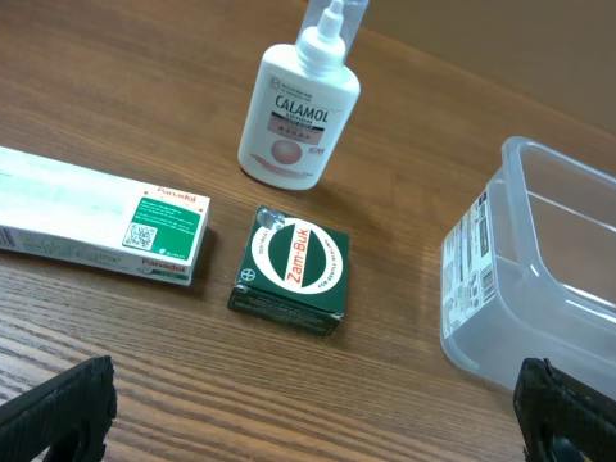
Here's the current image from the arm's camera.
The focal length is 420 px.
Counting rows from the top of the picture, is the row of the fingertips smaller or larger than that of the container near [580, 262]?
The row number is larger for the fingertips.
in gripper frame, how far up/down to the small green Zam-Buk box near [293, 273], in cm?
Move the gripper 5.2 cm down.
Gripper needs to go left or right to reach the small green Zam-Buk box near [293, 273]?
Confirmed: left.
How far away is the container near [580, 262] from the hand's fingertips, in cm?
I estimate 31.0 cm.
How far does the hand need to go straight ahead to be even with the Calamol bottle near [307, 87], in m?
I'd say 0.185 m.
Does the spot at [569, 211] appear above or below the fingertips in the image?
In the image, the spot at [569, 211] is above the fingertips.
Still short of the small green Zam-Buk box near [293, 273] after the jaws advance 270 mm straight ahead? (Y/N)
N
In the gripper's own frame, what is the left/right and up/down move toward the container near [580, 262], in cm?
Move 20.7 cm right and 9.2 cm down.
